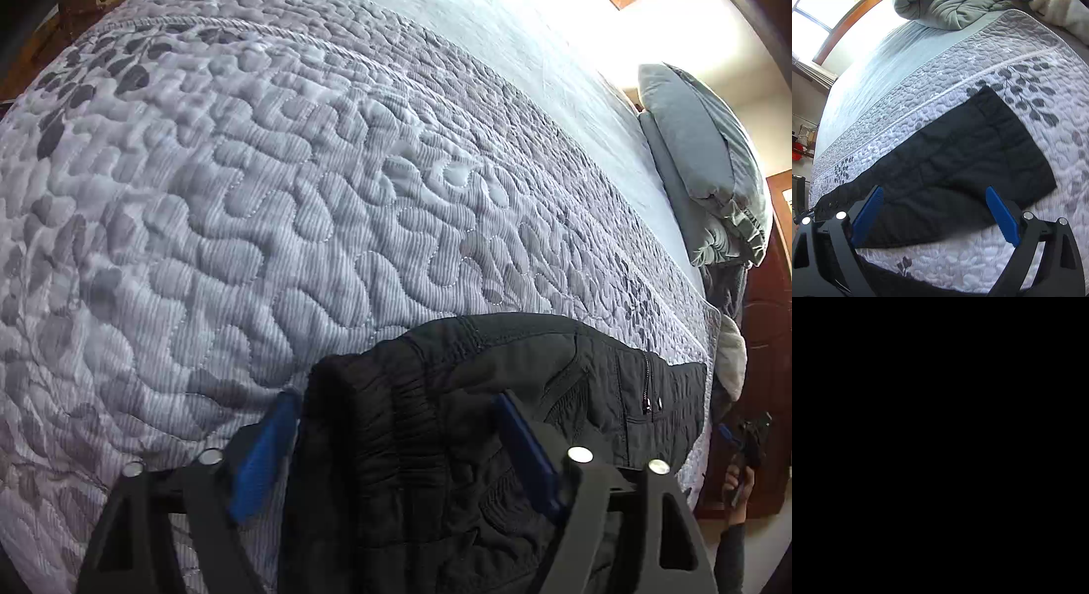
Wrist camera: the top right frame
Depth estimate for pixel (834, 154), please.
Roughly 0.540 m.
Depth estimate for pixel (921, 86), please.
Roughly 0.337 m.
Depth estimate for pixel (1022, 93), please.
Roughly 0.202 m.
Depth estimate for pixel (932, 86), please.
Roughly 0.316 m.
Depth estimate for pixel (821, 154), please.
Roughly 0.668 m.
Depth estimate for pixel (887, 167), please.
Roughly 0.293 m.
